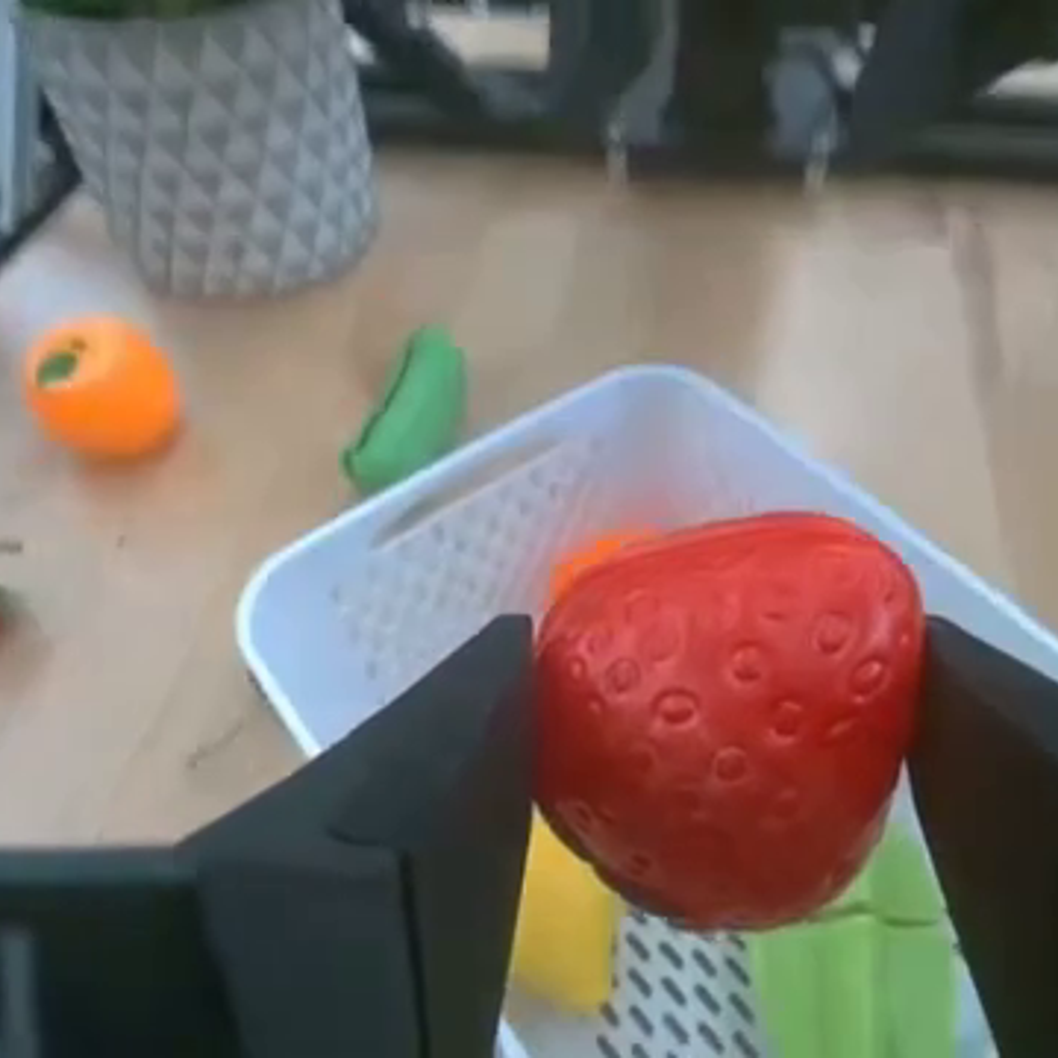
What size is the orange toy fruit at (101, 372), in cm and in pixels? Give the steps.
Actual size ≈ 5.4 cm
Endpoints: (101, 318), (101, 456)
Apparent size = 456 - 318 = 138 px
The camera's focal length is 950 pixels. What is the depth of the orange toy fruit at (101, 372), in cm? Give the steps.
Distance from the camera = focal length · actual size / apparent size = 950 · 5.4 / 138 = 37.2 cm
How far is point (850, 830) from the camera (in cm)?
9.7
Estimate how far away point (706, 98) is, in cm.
51.0
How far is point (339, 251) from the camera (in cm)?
46.2
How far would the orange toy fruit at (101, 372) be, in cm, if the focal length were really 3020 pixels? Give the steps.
Distance from the camera = focal length · actual size / apparent size = 3020 · 5.4 / 138 = 118.2 cm
